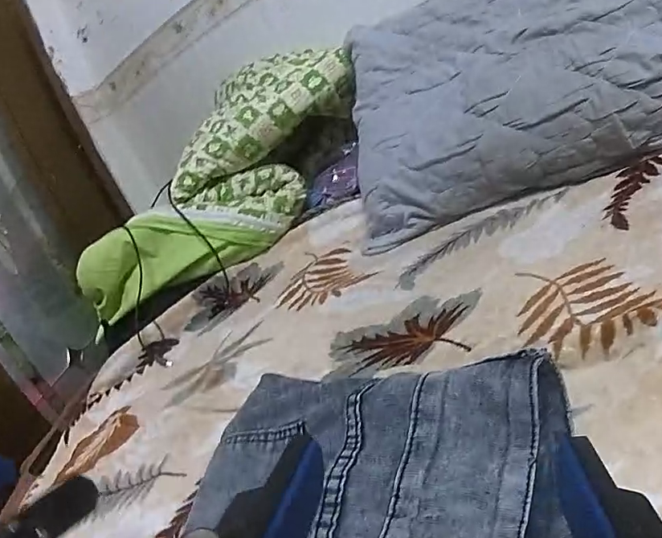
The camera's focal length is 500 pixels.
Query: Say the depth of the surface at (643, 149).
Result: 47 cm
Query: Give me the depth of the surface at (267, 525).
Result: 9 cm
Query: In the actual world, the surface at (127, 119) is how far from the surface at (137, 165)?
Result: 14 cm
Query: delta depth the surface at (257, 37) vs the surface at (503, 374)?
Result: 83 cm
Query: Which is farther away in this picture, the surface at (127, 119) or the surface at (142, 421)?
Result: The surface at (127, 119)
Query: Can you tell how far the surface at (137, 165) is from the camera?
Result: 140 cm
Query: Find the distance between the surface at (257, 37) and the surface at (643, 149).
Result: 91 cm
